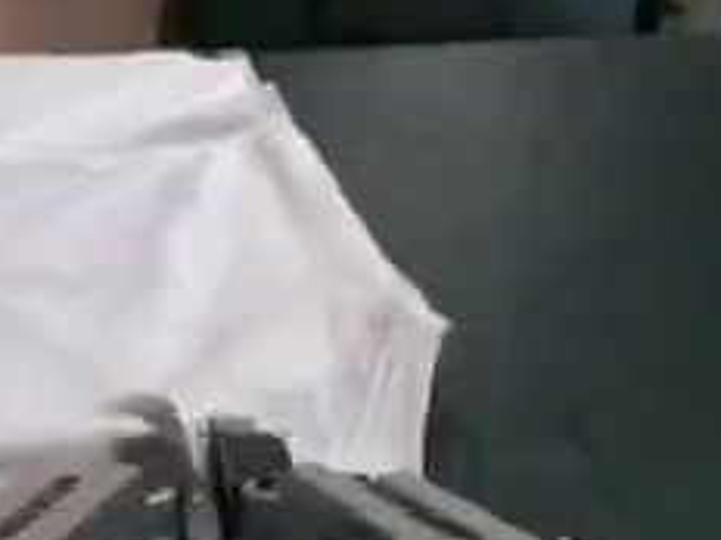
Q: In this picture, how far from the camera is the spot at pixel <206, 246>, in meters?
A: 0.347 meters.
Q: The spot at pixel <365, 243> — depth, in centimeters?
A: 34.6 centimeters.
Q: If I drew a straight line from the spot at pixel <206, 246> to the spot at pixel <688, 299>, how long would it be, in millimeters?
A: 152 millimeters.
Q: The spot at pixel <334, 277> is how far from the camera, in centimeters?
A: 33.2 centimeters.
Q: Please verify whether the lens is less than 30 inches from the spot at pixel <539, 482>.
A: Yep.
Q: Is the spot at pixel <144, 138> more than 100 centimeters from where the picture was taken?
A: Nope.
